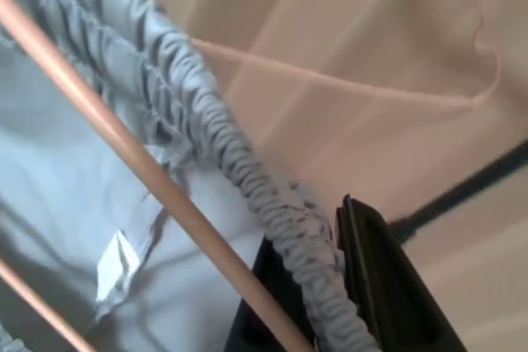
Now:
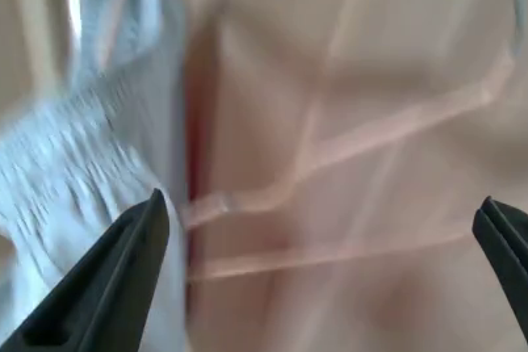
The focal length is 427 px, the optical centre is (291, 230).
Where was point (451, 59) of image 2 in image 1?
out of view
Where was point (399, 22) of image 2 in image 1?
out of view
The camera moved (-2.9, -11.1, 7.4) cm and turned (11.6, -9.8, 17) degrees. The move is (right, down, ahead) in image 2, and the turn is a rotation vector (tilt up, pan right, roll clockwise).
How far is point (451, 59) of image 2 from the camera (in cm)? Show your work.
Match in image 1: out of view, so can't triangulate
Estimated depth ≈ 41.2 cm
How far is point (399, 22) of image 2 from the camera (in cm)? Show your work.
Match in image 1: out of view, so can't triangulate
Estimated depth ≈ 39.3 cm
